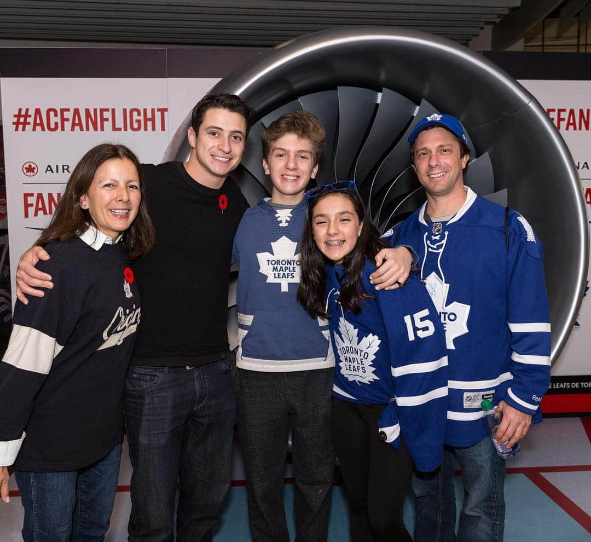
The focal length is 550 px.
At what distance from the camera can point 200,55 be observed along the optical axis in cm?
307

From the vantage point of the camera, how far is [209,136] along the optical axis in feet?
5.98

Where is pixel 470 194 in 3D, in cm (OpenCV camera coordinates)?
(57, -25, 182)

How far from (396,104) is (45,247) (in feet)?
5.20

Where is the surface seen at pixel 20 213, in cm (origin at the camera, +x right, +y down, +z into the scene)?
(-152, -32, 306)

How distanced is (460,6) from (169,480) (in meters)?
3.73

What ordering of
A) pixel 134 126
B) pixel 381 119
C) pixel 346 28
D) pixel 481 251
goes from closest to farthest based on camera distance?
pixel 481 251, pixel 346 28, pixel 381 119, pixel 134 126

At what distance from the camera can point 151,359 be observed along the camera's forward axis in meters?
1.77

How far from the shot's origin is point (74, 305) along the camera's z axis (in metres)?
1.45

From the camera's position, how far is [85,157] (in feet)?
5.09

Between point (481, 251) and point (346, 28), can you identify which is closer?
point (481, 251)

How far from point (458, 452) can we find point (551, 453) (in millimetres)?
1795

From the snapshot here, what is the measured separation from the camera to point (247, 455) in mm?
1867

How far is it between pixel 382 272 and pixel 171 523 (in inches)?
42.5

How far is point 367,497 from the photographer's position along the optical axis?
177 centimetres

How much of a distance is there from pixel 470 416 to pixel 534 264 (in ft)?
1.69

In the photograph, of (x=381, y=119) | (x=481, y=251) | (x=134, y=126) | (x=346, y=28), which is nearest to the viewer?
(x=481, y=251)

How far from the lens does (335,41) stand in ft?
6.62

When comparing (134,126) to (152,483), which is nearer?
(152,483)

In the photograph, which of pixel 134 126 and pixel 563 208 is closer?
pixel 563 208

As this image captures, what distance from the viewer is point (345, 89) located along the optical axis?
233cm

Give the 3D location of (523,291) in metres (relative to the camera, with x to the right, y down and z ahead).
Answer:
(0.70, 0.06, 1.70)

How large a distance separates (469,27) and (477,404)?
361cm
